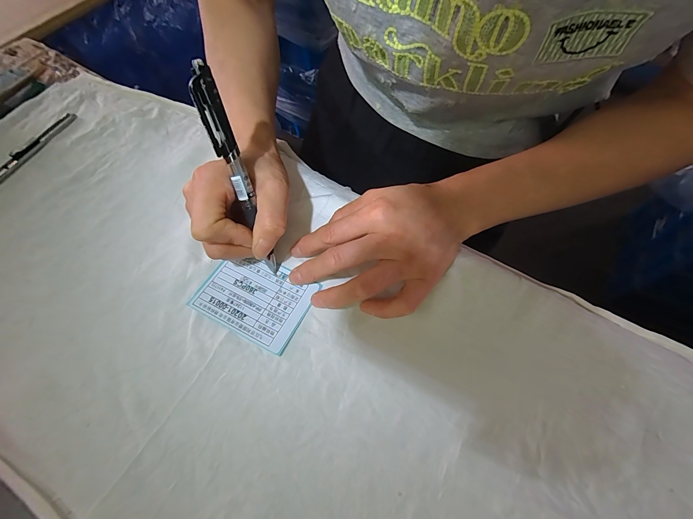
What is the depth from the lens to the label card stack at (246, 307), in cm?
23.6
